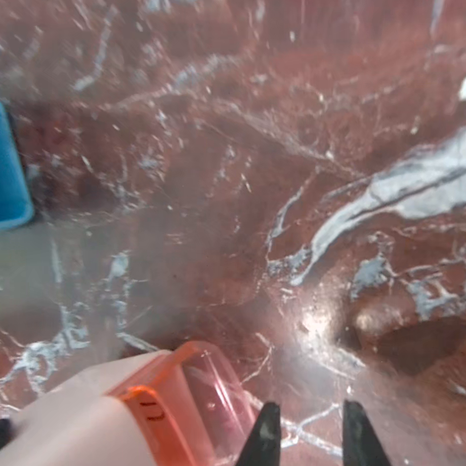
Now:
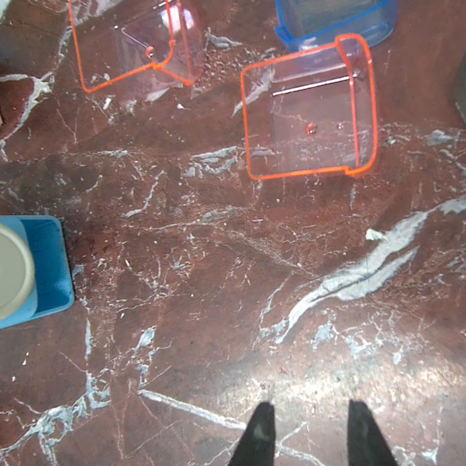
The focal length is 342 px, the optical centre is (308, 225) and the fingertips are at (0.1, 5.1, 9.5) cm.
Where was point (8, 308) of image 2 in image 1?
out of view
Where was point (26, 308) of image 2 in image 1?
out of view
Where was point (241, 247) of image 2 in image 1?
[234, 129]
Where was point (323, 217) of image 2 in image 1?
[375, 61]
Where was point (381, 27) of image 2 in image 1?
out of view
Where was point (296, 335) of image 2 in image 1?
[324, 274]
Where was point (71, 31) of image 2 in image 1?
out of view
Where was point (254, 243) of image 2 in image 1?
[255, 120]
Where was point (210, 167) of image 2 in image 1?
out of view
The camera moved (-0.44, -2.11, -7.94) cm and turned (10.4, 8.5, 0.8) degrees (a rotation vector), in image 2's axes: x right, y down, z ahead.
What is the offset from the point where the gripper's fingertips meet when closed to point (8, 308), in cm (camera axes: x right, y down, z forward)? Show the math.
Same point in image 1: out of view, so can't triangulate
Depth by eye ≈ 17.0 cm
Right of the camera ≈ -15.0 cm
Down from the camera ≈ 3.9 cm
From the fingertips = (right, down, depth) - fingertips = (-15.0, 3.9, 17.0) - (0.1, 5.1, 9.5) = (-15.1, -1.2, 7.5) cm
Between the fingers? no
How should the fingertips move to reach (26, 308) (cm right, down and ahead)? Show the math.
Same point in image 1: out of view, so can't triangulate
Depth by eye ≈ 18.4 cm
Right of the camera ≈ -15.2 cm
Down from the camera ≈ 4.2 cm
From the fingertips = (right, down, depth) - fingertips = (-15.2, 4.2, 18.4) - (0.1, 5.1, 9.5) = (-15.3, -0.9, 8.9) cm
Between the fingers? no
